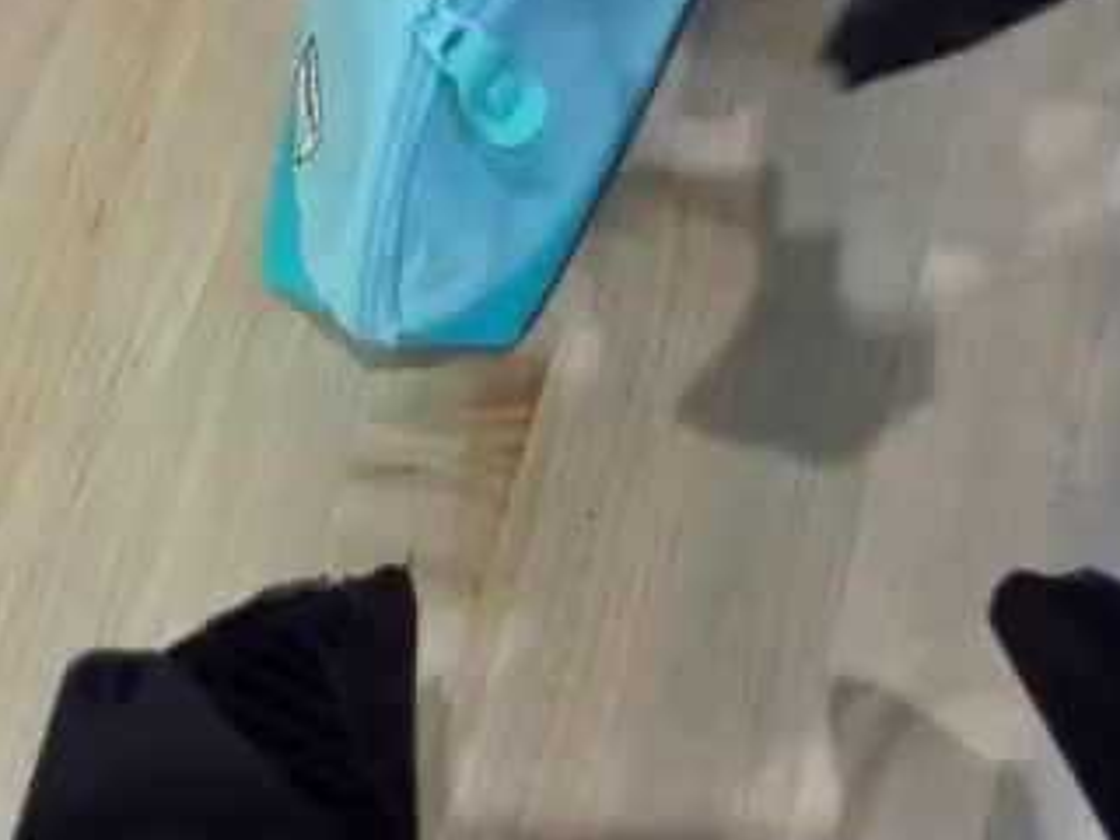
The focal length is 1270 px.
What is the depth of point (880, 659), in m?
0.33
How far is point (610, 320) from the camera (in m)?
0.36
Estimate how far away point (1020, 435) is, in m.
0.34
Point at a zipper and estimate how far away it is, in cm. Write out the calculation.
Position in the image: (456, 50)
Endpoints: (403, 77), (545, 117)
Size in pixels = √((545 - 403)² + (117 - 77)²) = 148 px
Actual size ≈ 3.6 cm
Depth = focal length · actual size / size in pixels = 1270 · 3.6 / 148 = 30.9 cm
